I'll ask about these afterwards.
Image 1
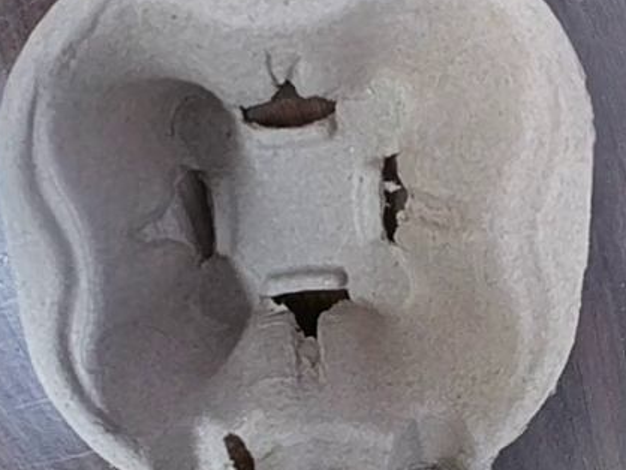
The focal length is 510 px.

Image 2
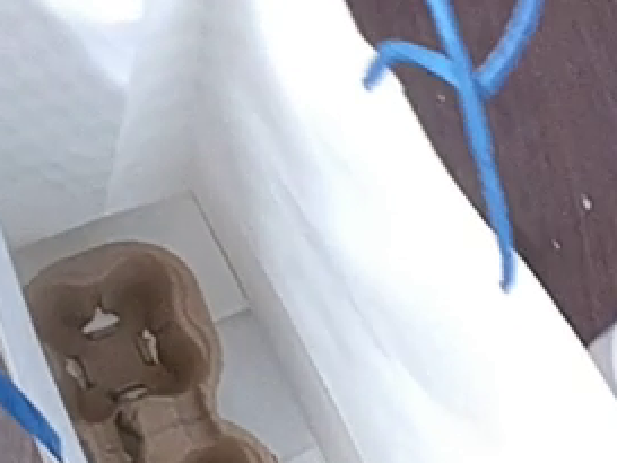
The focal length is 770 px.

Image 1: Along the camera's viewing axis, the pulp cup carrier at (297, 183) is 11.9 centimetres out.
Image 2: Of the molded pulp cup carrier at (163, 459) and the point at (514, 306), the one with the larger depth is the molded pulp cup carrier at (163, 459).
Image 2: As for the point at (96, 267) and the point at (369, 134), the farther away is the point at (96, 267).
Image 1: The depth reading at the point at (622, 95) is 12.0 centimetres.
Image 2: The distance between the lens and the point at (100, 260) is 44.9 centimetres.
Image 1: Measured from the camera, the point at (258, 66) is 8.4 centimetres away.
